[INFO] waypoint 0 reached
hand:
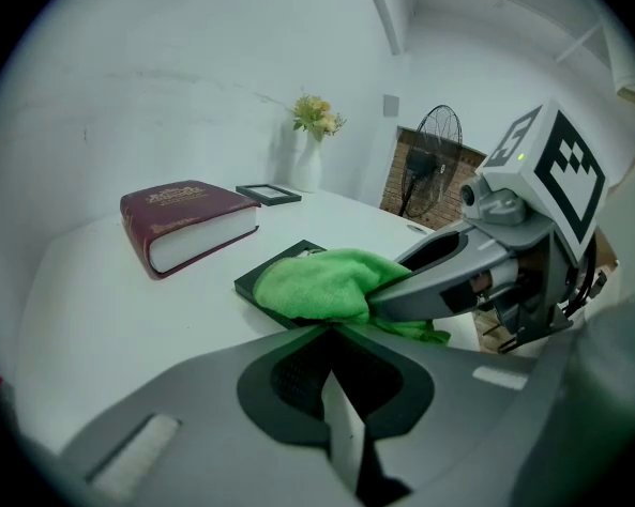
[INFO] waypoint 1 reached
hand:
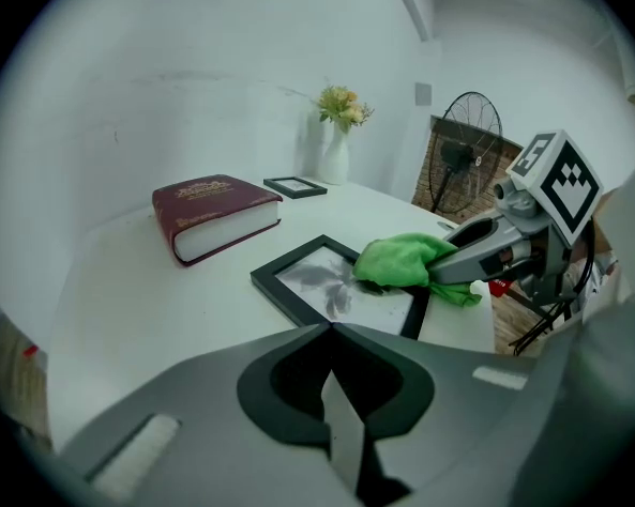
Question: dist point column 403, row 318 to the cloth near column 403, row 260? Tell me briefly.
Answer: Close to 0.054 meters.

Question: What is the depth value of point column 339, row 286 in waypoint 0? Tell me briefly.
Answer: 0.106 meters.

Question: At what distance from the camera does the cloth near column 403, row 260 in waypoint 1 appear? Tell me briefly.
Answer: Depth: 0.142 meters.

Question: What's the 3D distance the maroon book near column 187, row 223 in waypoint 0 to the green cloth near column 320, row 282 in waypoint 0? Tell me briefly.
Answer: Looks like 0.149 meters.

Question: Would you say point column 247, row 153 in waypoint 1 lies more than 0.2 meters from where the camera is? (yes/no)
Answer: Yes

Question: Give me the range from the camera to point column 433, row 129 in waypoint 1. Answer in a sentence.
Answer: Point column 433, row 129 in waypoint 1 sits about 1.128 meters away.

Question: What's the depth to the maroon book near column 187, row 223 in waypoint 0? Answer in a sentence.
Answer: The camera is 0.141 meters from the maroon book near column 187, row 223 in waypoint 0.

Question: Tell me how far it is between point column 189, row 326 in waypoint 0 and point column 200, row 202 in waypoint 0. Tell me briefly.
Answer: Around 0.166 meters.

